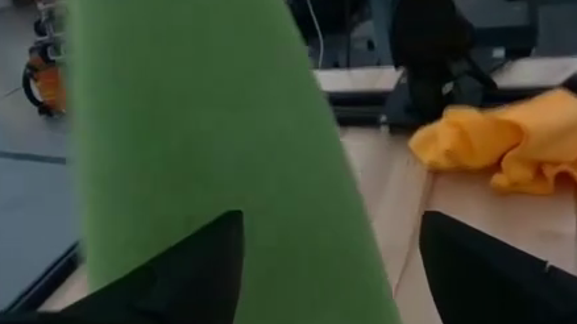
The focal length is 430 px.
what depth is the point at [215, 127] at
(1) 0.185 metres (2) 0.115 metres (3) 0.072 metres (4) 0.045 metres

2

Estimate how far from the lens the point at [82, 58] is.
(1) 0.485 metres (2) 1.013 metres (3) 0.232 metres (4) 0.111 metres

4

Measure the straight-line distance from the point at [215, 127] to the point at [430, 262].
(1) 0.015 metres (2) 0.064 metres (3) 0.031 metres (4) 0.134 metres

2

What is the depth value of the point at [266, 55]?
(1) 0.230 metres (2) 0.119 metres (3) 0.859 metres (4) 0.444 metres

2

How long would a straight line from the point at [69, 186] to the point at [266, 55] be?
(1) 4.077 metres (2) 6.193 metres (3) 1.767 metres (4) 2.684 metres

4

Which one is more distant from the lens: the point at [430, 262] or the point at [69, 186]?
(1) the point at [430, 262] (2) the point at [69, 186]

2

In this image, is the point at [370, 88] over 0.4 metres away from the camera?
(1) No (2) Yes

2

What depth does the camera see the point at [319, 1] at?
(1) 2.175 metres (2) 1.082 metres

1

